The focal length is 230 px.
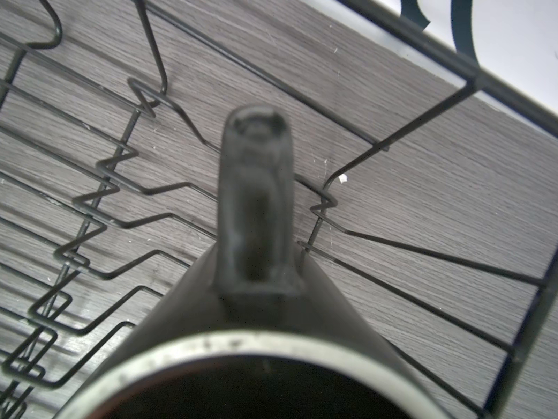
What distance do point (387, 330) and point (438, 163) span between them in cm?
14.5

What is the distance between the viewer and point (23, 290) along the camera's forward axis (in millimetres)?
152

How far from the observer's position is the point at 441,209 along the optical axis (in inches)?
8.97

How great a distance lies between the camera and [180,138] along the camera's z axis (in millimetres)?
175

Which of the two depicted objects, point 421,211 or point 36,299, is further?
point 421,211

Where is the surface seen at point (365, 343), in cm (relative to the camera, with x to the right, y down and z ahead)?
(2.3, 3.4, 6.7)

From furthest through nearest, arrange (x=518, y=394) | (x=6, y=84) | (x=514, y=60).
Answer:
(x=518, y=394) > (x=514, y=60) > (x=6, y=84)

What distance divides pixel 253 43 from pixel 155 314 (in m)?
0.198

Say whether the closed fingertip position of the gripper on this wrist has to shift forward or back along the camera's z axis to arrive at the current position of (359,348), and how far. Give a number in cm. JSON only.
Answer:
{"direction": "back", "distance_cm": 3.4}

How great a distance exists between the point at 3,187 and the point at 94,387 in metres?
0.196

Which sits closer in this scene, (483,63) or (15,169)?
(15,169)

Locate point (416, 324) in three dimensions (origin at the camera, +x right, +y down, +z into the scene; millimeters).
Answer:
(122, 96, 225)

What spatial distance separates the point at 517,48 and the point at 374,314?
0.232 m

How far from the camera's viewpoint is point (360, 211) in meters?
0.212

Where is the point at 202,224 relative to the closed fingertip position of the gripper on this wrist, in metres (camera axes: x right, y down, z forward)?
(-0.051, -0.040, 0.086)

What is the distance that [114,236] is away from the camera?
0.164 m

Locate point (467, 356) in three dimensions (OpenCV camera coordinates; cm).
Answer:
(17.2, 12.6, 23.5)

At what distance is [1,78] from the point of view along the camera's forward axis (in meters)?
0.146

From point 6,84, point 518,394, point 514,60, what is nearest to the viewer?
point 6,84

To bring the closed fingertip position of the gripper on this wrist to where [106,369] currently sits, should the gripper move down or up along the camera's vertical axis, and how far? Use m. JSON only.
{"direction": "up", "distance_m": 0.019}

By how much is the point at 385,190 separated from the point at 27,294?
0.964ft

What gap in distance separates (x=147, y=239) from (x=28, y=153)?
0.101 meters

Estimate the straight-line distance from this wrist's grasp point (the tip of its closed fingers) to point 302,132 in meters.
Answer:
0.155

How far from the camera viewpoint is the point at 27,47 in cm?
14.5

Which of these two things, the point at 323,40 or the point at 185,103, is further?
the point at 323,40

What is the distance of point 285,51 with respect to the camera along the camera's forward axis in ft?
0.640

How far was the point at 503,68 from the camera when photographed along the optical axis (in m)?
0.227
